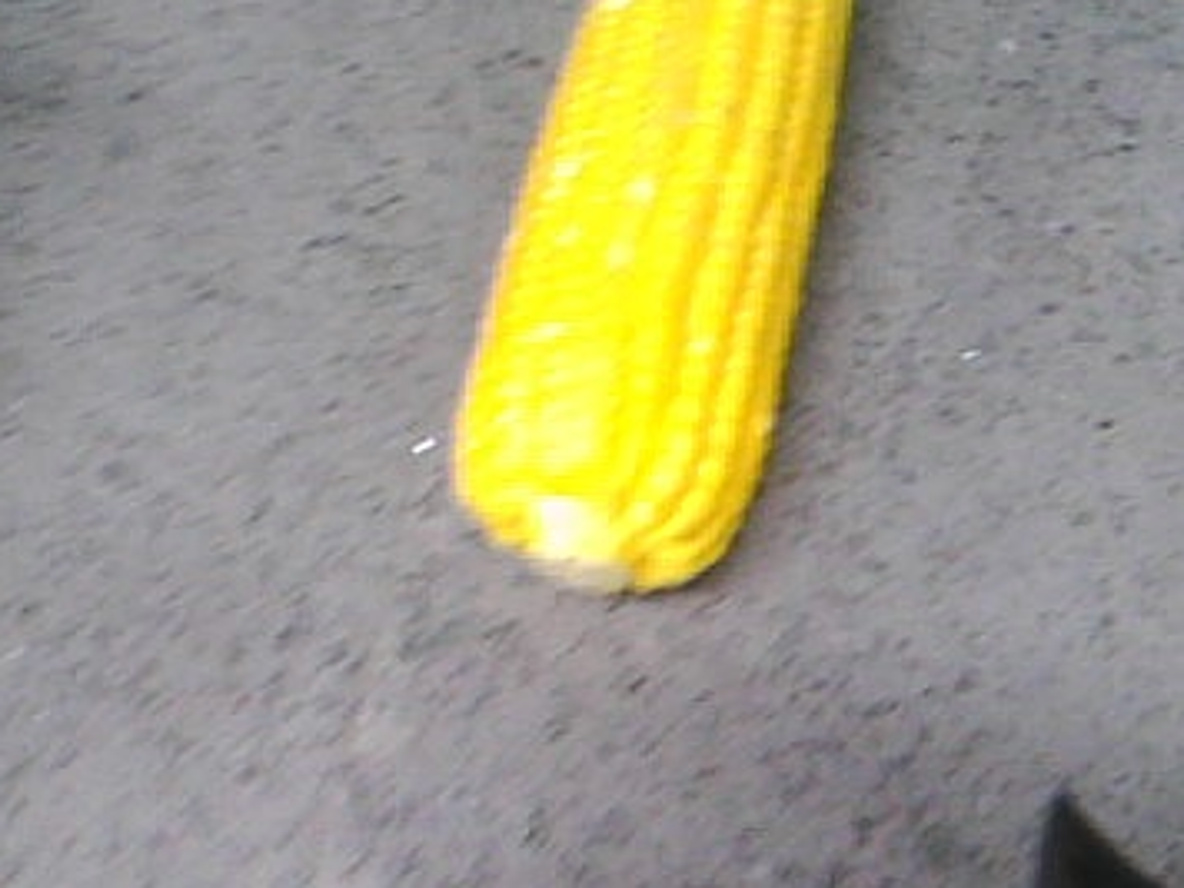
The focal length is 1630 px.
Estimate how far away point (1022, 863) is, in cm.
27.6
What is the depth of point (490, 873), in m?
0.279
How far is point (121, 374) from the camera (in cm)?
31.4
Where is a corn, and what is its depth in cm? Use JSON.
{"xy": [616, 417], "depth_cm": 25.8}
